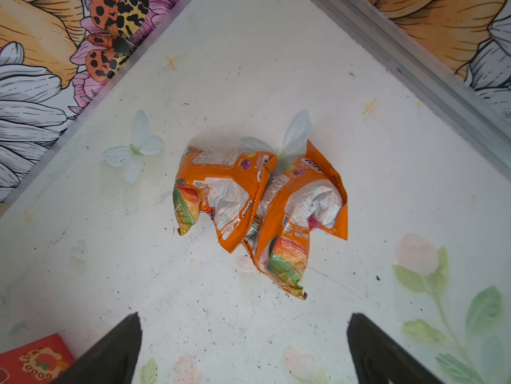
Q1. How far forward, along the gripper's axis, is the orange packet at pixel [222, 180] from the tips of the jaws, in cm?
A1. I'd say 16.7 cm.

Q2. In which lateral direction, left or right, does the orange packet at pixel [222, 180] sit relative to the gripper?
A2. Hmm, left.

